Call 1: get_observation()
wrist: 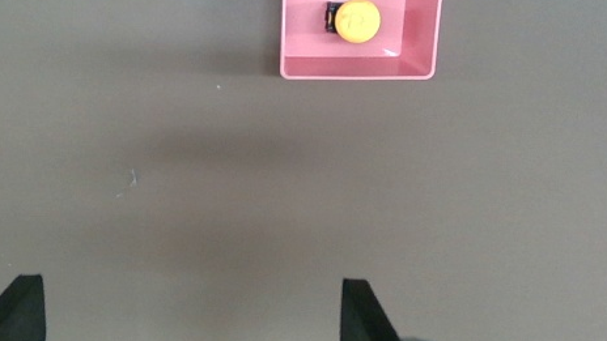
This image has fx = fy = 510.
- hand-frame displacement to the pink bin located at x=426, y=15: 20 cm right, 11 cm up and 33 cm forward
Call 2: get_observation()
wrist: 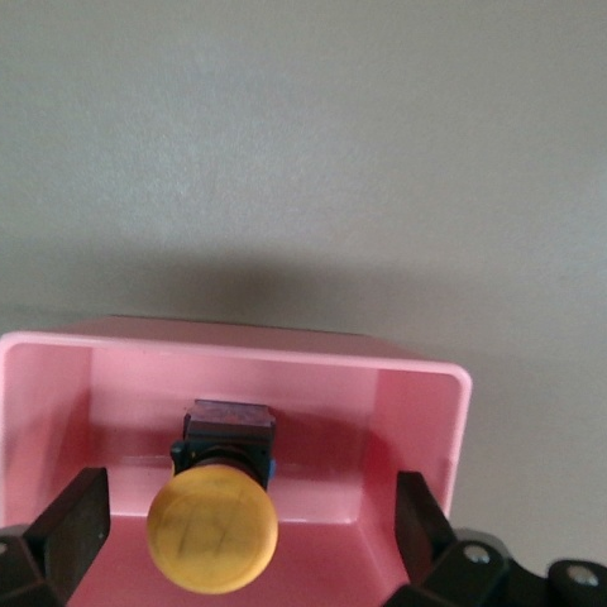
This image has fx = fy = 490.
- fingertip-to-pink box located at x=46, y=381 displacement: 7 cm left, 3 cm up and 1 cm forward
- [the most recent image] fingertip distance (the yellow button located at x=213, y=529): 3 cm
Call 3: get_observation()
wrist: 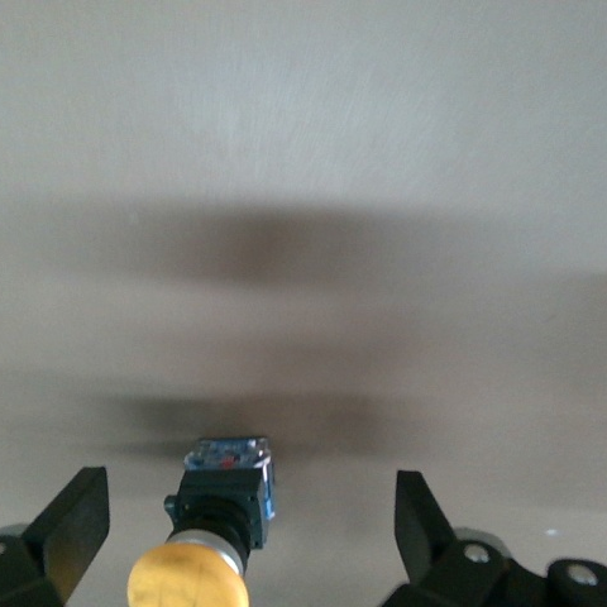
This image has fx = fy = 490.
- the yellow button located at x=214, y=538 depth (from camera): 16 cm
